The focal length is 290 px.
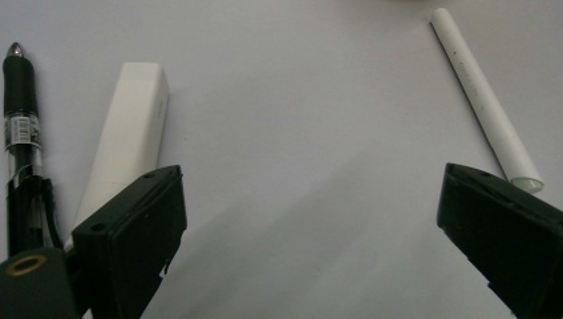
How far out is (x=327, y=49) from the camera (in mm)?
191

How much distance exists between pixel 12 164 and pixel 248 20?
15.5cm

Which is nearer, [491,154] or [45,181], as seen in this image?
[45,181]

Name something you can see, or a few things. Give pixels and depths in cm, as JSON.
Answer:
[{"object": "white block", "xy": [129, 136], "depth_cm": 11.9}]

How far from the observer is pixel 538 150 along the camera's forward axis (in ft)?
0.54

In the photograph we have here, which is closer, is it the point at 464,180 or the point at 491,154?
the point at 464,180

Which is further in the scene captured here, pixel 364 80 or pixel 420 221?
pixel 364 80

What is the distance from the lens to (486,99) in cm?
16.7

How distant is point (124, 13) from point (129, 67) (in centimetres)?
7.7

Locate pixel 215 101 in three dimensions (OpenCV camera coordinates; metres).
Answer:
(-0.036, -0.032, 0.159)

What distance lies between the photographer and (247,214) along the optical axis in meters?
0.13

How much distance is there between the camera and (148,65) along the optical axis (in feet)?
0.46

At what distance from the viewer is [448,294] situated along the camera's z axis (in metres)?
0.12

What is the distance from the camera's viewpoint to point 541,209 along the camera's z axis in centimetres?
6.3

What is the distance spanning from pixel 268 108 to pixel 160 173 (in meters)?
0.09

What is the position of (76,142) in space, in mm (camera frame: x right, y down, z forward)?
(-99, -8, 137)

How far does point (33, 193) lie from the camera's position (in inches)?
4.49

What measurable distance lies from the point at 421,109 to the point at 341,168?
6.9 cm
